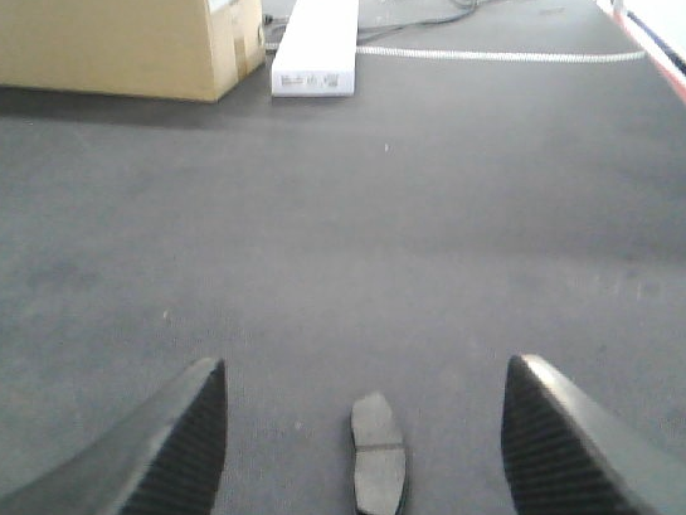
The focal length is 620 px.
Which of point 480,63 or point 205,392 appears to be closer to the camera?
point 205,392

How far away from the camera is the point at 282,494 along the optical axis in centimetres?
40.0

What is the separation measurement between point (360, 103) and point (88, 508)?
38.51 inches

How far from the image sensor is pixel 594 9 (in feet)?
5.083

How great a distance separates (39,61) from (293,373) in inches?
32.57

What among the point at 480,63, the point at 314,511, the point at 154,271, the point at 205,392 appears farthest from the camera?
the point at 480,63

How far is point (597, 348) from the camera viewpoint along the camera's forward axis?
50.5cm

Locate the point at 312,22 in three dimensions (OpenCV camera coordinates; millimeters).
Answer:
(-61, -478, 1256)

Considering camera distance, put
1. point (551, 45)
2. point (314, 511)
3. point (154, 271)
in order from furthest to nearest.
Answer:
point (551, 45) → point (154, 271) → point (314, 511)

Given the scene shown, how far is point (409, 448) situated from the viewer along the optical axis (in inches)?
16.74

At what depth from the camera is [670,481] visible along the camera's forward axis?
0.076 m

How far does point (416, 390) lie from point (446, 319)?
0.091 metres

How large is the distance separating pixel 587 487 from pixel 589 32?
147.7 cm

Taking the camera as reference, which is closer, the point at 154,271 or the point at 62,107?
the point at 154,271

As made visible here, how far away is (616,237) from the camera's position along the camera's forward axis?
650mm

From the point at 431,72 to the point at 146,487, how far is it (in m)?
1.140

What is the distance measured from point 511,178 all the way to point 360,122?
0.270 meters

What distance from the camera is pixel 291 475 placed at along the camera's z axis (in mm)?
411

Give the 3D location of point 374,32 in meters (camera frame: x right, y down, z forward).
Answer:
(0.071, -0.510, 1.395)

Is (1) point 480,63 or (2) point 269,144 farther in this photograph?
(1) point 480,63

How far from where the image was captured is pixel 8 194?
0.758 meters

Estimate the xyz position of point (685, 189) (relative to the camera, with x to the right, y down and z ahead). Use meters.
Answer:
(0.410, -0.082, 0.734)

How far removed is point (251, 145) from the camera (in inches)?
34.33
